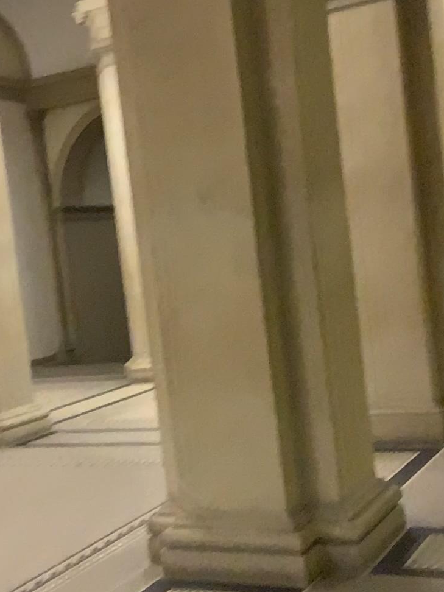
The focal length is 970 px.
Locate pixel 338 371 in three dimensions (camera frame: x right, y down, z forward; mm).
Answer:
(530, 345, 4478)

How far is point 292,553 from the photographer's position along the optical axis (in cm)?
427

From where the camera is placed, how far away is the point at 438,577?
4.17 m

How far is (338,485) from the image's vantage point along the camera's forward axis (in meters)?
4.46

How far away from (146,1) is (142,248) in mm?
1106

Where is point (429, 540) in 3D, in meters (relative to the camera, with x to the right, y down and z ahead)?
(0.98, 1.16, 4.65)

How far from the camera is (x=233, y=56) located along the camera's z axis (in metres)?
4.26

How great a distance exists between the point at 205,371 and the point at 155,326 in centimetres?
33

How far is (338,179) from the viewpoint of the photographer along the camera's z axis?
4.67 m

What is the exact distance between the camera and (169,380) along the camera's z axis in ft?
14.8

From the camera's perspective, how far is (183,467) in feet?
14.9

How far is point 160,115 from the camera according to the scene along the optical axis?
4397 millimetres

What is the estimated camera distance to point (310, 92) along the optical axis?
4.53 m

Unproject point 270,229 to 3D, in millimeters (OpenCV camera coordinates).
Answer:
(210, -292, 4322)
